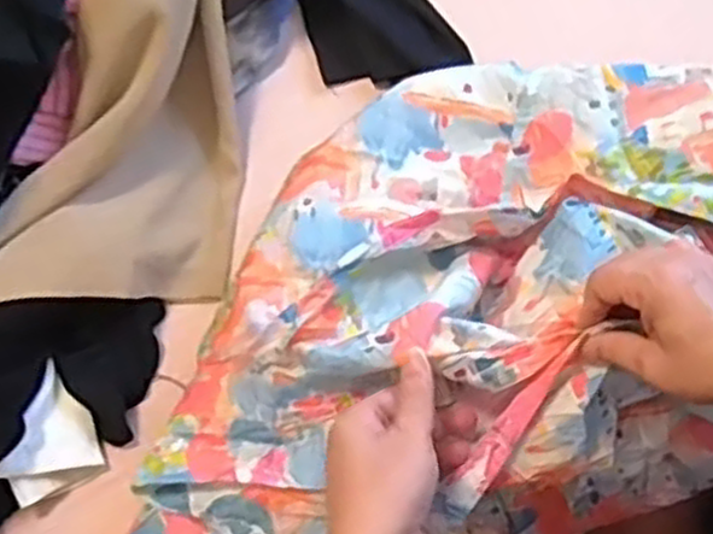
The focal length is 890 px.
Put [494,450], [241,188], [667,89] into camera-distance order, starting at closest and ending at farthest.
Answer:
1. [494,450]
2. [667,89]
3. [241,188]

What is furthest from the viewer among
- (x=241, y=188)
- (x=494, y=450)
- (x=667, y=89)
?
(x=241, y=188)

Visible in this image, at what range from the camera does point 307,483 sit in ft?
1.980

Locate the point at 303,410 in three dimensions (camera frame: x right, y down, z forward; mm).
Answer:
(-34, 98, 612)

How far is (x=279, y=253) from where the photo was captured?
0.643 m

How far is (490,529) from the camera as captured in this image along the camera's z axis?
2.181 feet

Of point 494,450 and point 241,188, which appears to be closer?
point 494,450

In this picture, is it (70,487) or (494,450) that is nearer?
(494,450)

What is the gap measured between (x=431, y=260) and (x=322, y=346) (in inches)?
4.36

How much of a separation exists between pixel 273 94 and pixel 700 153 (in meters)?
0.354

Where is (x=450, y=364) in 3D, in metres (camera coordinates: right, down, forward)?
(0.061, 0.063, 0.569)

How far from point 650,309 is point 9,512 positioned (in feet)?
1.521

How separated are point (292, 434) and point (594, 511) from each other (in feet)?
0.812

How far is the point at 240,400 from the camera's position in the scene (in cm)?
62.8

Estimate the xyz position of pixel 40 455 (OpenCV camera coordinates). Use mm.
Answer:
(-217, 134, 663)

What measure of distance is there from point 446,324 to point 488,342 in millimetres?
29

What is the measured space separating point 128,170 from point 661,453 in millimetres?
449

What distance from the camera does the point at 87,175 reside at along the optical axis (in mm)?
689

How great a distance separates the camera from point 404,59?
743 mm

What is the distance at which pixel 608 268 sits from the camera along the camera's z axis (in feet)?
1.675

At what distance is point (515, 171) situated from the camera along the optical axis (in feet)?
2.131

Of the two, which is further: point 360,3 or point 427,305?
point 360,3

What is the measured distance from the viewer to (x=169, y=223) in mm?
704
